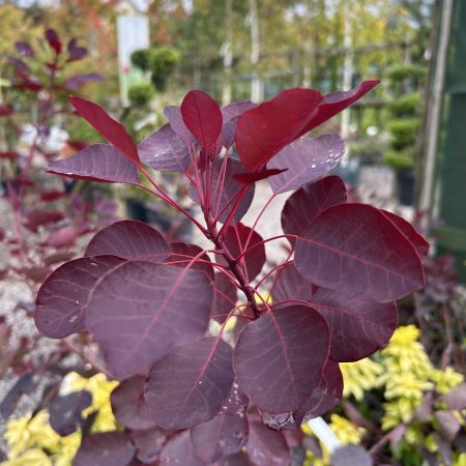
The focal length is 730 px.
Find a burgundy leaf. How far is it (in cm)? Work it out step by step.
Position in the image: (359, 254)
Opposite edges: (300, 236), (424, 278)
Size in the image = sqrt((424 - 300)**2 + (278 - 236)**2) = 131 px
Real size ~ 7.0 cm
Distance from the camera = focal length * real size / size in the image = 730 * 7.0 / 131 = 39.0 cm
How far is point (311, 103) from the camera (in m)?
0.38
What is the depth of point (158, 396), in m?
0.41
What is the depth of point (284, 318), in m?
0.40
